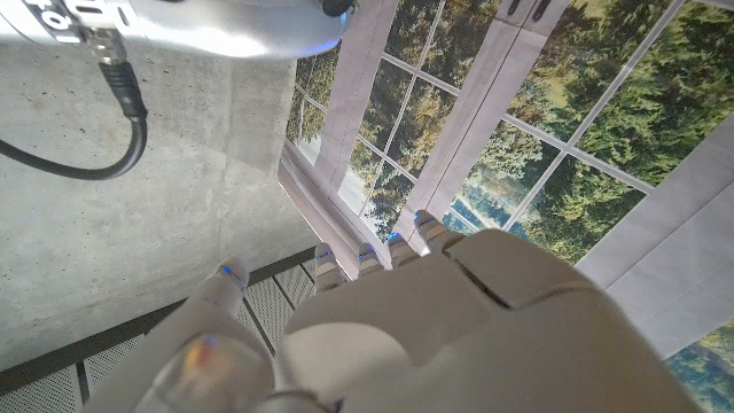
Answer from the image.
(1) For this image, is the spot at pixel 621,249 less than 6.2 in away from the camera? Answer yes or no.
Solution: No
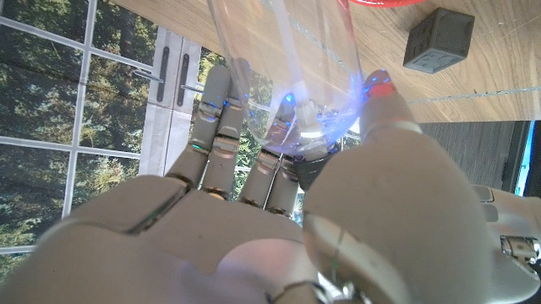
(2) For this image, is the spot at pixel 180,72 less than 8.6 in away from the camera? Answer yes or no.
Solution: No
